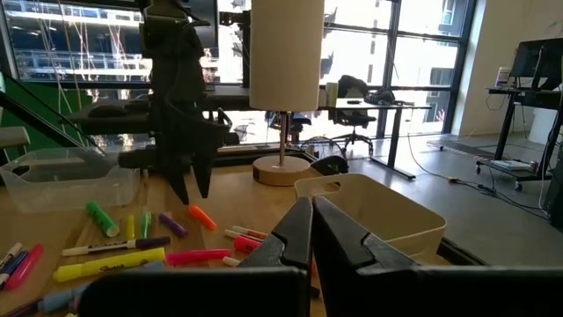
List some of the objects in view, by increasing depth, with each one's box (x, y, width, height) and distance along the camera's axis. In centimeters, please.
blue marker: [38, 261, 127, 52]; 29.3 cm
yellow highlighter: [53, 247, 112, 36]; 33.7 cm
pink marker: [6, 244, 37, 46]; 35.0 cm
pink marker: [166, 249, 65, 17]; 38.2 cm
beige plastic bin: [295, 173, 152, 86]; 40.0 cm
green marker: [86, 201, 34, 37]; 43.4 cm
yellow highlighter: [127, 214, 8, 26]; 44.4 cm
purple marker: [158, 213, 29, 25]; 44.8 cm
green marker: [142, 211, 9, 28]; 47.3 cm
table lamp: [250, 0, 74, 186]; 55.7 cm
clear plastic container: [0, 148, 140, 65]; 59.5 cm
black office chair: [328, 75, 49, 81]; 275.0 cm

